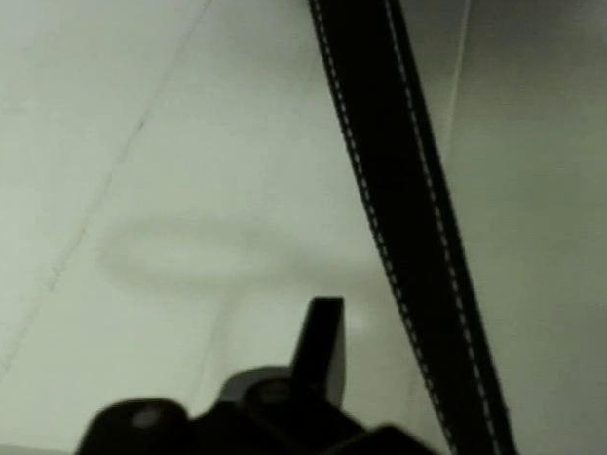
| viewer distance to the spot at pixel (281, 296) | 302 mm |
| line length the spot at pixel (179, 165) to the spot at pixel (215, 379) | 125 mm |
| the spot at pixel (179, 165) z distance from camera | 368 mm |
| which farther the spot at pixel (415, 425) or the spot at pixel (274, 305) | The spot at pixel (274, 305) |
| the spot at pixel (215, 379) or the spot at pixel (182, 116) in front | The spot at pixel (215, 379) |
